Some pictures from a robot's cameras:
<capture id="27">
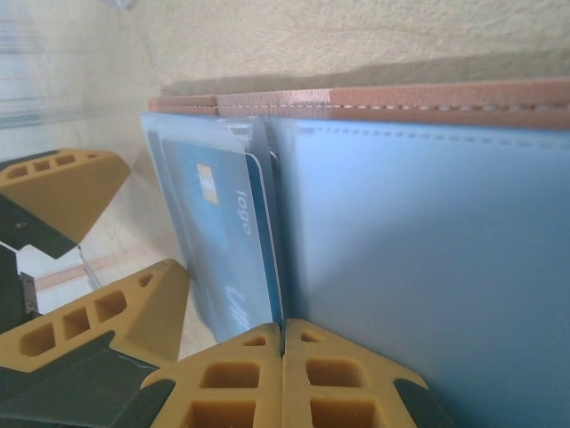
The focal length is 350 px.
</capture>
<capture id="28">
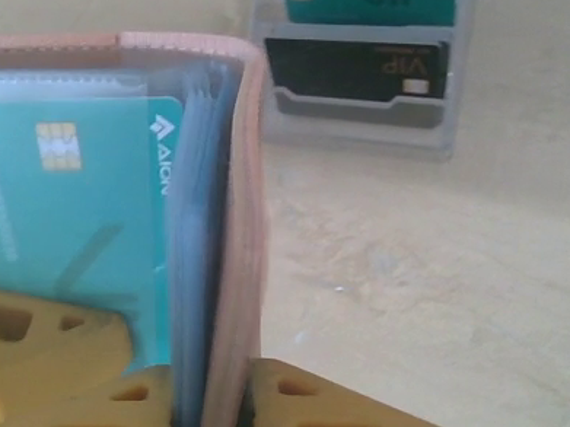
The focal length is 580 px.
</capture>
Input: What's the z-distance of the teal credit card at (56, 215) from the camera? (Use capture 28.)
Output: about 12.2 cm
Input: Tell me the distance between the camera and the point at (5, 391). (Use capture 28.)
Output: about 11.5 cm
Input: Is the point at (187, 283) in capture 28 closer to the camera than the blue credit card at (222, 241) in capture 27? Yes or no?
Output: yes
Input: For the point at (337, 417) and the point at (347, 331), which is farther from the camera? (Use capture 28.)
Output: the point at (347, 331)
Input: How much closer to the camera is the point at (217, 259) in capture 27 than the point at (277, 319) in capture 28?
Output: 21.2 cm
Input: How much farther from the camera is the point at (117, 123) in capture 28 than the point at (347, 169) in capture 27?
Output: 4.3 cm
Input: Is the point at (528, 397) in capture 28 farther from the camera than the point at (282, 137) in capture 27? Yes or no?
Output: yes
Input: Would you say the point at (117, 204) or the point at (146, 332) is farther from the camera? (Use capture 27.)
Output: the point at (117, 204)
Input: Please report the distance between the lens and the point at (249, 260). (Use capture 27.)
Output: about 9.6 cm
